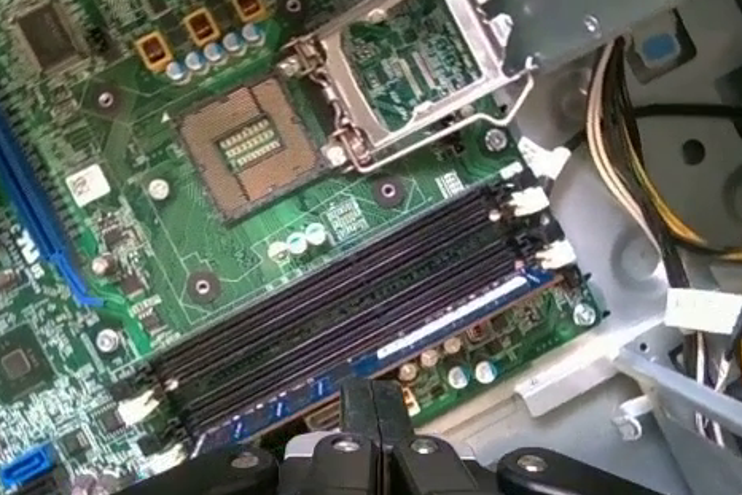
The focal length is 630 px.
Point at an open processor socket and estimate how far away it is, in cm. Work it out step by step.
Position in the image: (244, 144)
Endpoints: (199, 173), (299, 120)
Size in the image = sqrt((299 - 199)**2 + (173 - 120)**2) = 113 px
Actual size ~ 4.0 cm
Distance = focal length * actual size / size in the image = 630 * 4.0 / 113 = 22.3 cm
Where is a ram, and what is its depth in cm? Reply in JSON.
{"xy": [456, 322], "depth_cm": 19.6}
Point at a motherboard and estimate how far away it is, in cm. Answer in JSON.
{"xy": [54, 296], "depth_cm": 22.4}
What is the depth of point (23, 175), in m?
0.21
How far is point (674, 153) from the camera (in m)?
0.24
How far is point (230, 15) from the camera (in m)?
0.23
